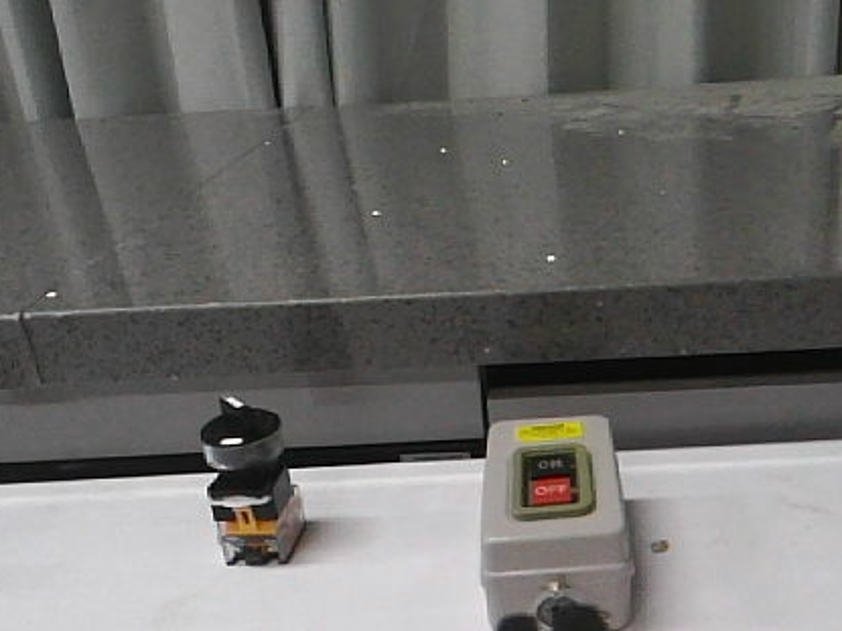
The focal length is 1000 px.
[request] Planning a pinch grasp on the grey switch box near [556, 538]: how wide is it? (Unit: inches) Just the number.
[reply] 2.2
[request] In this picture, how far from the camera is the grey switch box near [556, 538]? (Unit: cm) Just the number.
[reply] 37.5
